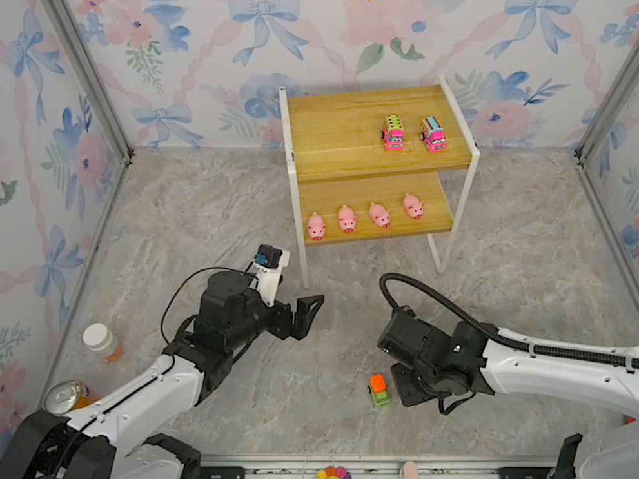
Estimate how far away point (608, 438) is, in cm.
59.9
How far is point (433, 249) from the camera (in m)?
1.04
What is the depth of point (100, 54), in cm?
103.7
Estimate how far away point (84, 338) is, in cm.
83.4
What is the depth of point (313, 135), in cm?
78.4
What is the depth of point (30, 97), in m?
0.89
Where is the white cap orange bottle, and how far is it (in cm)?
(97, 337), 83.8 cm
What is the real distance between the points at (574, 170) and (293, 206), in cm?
80.9
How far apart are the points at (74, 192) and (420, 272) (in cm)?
76.6
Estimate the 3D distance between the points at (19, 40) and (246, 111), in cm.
47.9
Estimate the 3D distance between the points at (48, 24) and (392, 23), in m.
0.68
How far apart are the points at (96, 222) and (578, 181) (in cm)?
117.6
